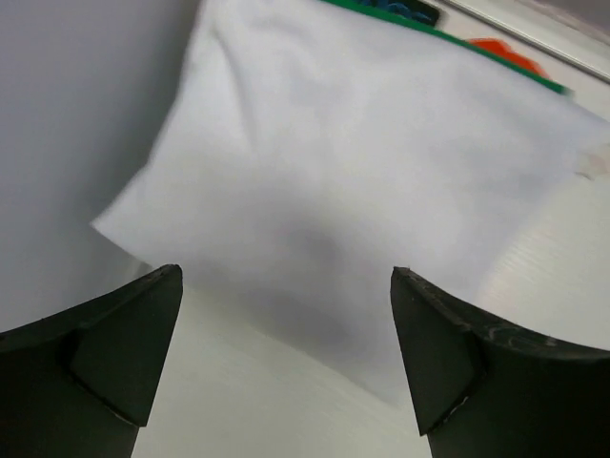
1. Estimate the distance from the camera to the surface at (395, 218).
0.254 m
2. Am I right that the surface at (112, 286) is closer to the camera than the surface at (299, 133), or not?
no
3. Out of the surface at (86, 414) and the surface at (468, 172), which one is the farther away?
the surface at (468, 172)
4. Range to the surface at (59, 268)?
0.278 m
